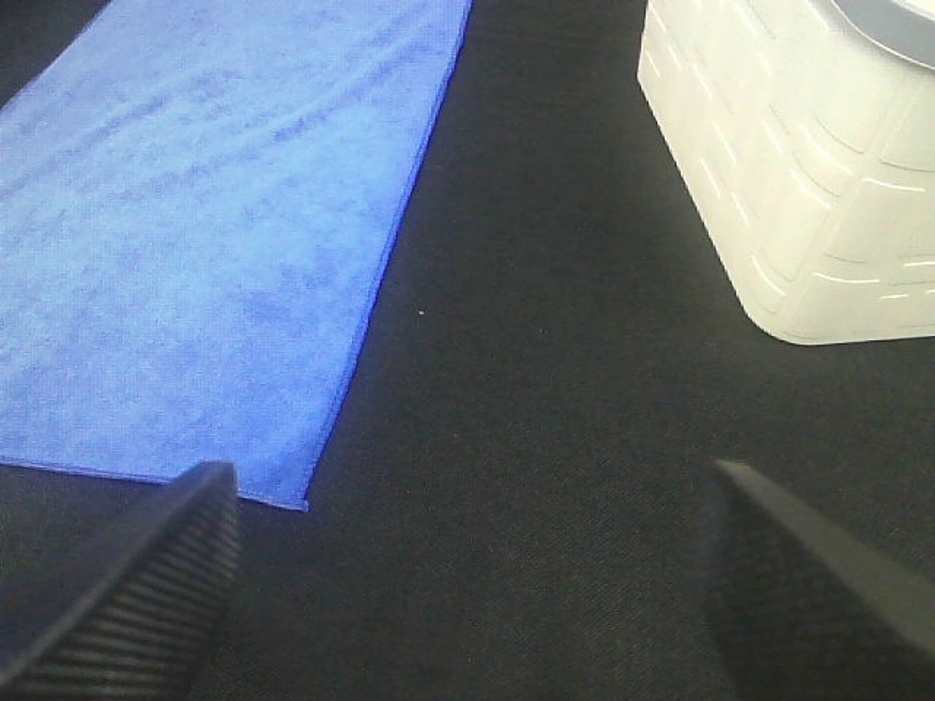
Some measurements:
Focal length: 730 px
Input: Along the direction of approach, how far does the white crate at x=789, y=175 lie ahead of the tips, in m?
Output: 0.28 m
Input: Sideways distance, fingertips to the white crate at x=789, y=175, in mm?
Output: 174 mm to the right
